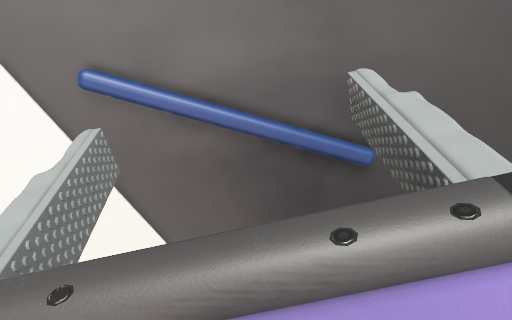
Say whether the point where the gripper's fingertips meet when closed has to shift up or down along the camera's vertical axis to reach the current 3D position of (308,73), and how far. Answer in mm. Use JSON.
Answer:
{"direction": "up", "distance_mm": 33}

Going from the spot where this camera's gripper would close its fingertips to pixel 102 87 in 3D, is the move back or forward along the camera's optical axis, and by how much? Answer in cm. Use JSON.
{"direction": "forward", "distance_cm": 3.4}

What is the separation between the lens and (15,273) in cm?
10.6

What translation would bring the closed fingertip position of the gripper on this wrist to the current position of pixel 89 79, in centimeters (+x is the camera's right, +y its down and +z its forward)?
(-7.6, -2.7, 3.1)

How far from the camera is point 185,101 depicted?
0.743 feet

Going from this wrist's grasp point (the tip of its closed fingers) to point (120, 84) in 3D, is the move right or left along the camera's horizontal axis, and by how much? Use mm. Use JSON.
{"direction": "left", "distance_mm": 61}

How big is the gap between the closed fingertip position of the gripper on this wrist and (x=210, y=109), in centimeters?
4.8

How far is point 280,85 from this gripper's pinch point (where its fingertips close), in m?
0.062

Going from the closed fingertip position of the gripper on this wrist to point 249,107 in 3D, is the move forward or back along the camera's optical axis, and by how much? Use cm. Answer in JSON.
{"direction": "forward", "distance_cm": 5.5}

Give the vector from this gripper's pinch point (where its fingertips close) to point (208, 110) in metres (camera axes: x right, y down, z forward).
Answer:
(-0.014, -0.012, 0.044)

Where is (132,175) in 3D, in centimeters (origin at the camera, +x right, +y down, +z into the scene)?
(-7.8, 1.0, 25.6)

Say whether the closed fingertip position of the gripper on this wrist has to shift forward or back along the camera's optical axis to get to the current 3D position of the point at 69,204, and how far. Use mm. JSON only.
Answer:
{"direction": "back", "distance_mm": 46}

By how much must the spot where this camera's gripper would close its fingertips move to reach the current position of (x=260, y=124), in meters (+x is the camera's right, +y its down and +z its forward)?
(0.015, -0.004, 0.050)

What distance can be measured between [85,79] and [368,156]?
16.8 cm

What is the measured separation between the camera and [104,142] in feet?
0.593

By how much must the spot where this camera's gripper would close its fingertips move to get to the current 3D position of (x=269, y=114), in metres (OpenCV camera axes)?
(0.020, -0.011, 0.058)

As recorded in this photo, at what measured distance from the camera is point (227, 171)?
25.9 centimetres

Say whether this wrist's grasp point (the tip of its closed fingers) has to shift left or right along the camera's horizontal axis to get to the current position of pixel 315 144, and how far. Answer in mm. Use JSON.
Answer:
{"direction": "right", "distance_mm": 48}
